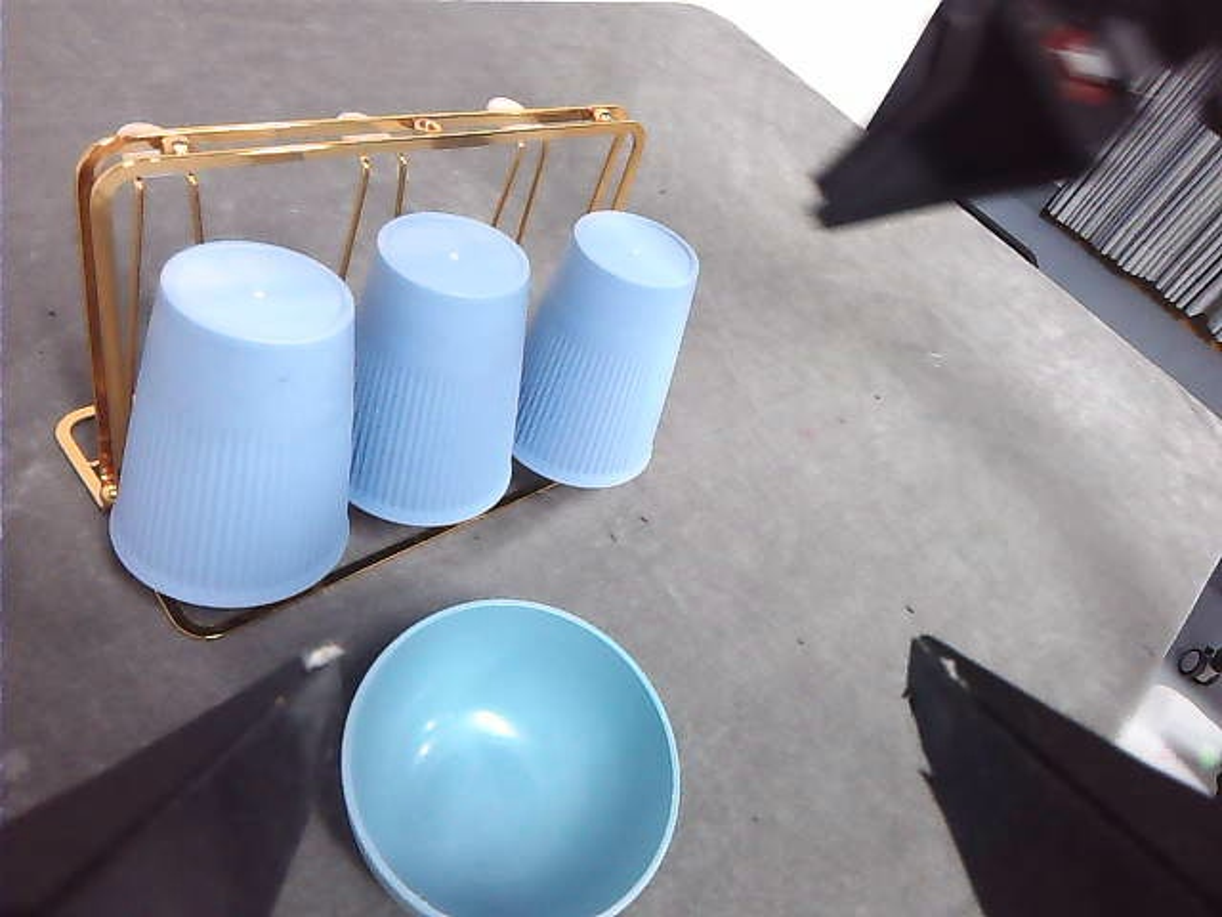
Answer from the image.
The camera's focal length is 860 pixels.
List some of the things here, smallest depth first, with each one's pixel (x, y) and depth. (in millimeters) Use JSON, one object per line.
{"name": "light blue plastic cup", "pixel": [233, 490], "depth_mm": 291}
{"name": "light blue plastic cup", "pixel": [442, 308], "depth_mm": 311}
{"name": "light blue bowl", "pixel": [501, 757], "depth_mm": 348}
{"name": "light blue plastic cup", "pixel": [604, 339], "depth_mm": 371}
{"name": "gold wire rack", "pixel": [92, 436], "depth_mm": 393}

